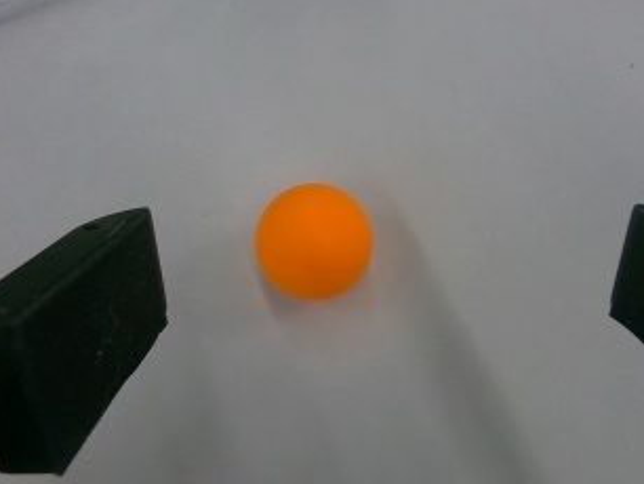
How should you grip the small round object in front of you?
Gently, so it isn't crushed or rolled away
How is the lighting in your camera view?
The lighting is soft and fairly even, with faint shadows on the pale surface.
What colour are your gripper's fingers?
Black
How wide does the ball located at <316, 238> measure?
Close to 3.9 cm.
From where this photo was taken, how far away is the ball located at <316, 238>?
Looks like 14.2 cm.
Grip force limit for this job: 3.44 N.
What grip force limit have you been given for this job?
3.44 N
